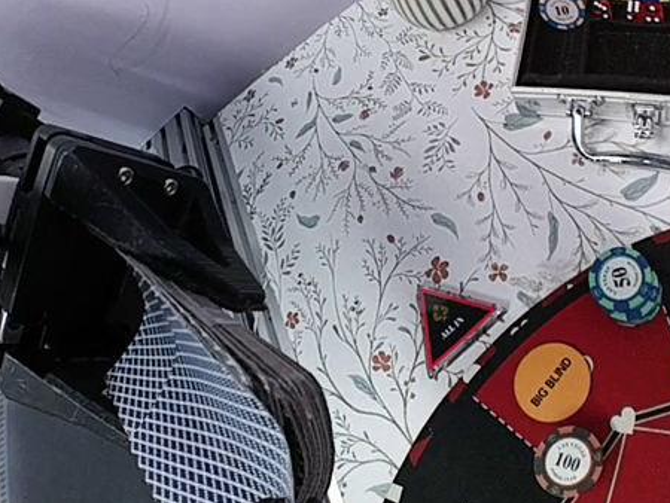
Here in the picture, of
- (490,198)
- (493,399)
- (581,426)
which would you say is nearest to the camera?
(581,426)

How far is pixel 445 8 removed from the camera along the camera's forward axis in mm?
409

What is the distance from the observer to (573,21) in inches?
14.16

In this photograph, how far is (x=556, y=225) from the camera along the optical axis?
32.8 cm

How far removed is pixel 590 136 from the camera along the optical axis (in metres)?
0.34

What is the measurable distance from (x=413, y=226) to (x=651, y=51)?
9.47 inches

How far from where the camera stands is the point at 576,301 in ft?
0.98

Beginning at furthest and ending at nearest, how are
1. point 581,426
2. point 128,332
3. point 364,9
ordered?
point 364,9 > point 581,426 > point 128,332

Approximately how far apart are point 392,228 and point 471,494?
0.21 meters

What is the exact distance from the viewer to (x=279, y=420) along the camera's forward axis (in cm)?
9.5

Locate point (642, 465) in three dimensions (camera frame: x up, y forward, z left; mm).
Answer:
(-120, 238, -179)

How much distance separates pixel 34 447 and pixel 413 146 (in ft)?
1.92

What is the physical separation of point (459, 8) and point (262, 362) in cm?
40.7

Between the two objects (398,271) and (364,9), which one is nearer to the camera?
(398,271)

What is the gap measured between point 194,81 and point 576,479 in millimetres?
612

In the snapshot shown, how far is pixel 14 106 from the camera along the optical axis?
0.24 meters

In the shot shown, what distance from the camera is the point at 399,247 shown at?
0.39m

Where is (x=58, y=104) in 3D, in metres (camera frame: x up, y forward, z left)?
(0.197, 0.582, 0.361)

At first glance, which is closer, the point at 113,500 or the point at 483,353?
the point at 483,353

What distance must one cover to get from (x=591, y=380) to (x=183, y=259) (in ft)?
0.83

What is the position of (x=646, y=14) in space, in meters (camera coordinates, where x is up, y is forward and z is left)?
(0.187, 0.324, -0.253)

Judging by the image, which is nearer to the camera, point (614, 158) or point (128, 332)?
point (128, 332)

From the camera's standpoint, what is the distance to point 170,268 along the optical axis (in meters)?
0.14
